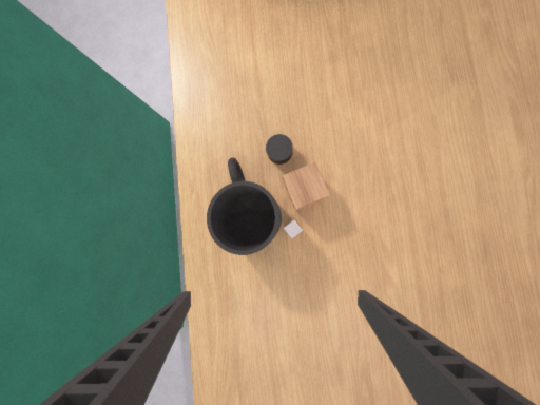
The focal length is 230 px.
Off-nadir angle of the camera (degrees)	7
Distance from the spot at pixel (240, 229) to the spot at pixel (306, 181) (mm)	121
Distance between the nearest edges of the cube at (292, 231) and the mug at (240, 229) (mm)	5
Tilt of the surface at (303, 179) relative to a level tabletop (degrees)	0
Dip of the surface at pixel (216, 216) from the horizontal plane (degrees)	89
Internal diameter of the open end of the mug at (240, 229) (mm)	75
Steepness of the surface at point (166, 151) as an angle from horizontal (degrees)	89
